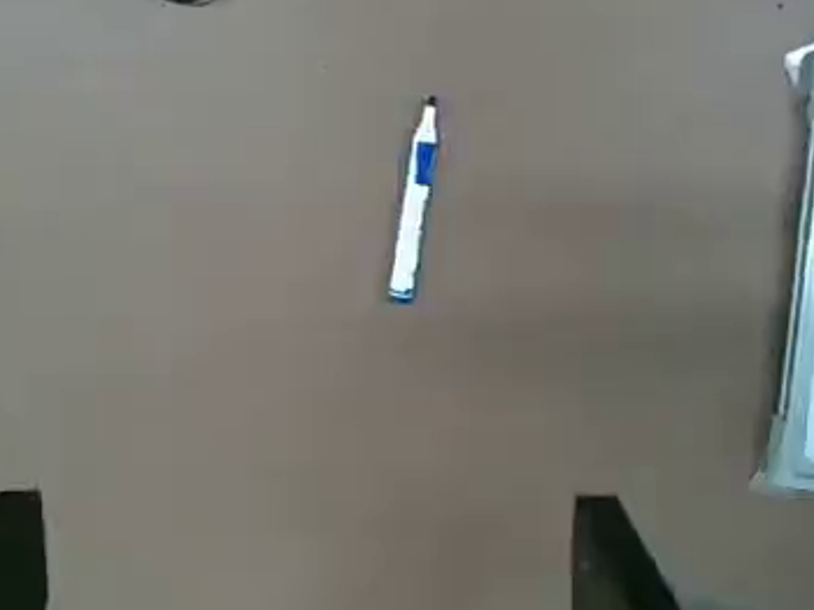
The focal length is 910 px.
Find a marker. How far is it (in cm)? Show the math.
Position in the image: (429, 143)
Opposite edges: (399, 302), (431, 100)
Size in pixels = sqrt((431 - 399)^2 + (302 - 100)^2) = 205 px
Actual size: about 13.6 cm
Distance = focal length * actual size / size in pixels = 910 * 13.6 / 205 = 60.4 cm
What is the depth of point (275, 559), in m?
0.632
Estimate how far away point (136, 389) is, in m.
0.619
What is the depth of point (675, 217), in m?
0.606
